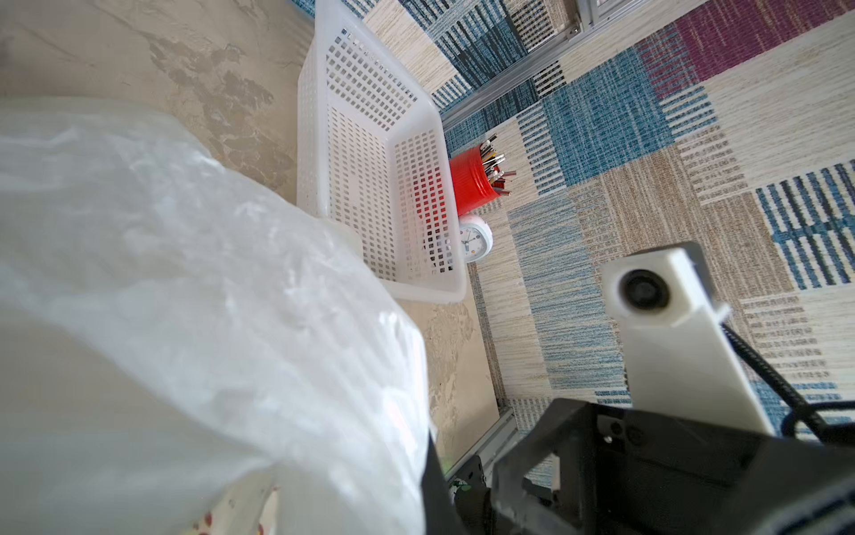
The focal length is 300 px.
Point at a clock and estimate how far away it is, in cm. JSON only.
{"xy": [476, 235], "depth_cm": 62.2}
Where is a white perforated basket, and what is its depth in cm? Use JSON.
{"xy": [372, 162], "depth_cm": 52.3}
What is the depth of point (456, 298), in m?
0.425
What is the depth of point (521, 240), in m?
0.727
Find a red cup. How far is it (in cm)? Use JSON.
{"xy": [473, 190], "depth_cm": 53.4}
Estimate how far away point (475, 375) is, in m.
0.617
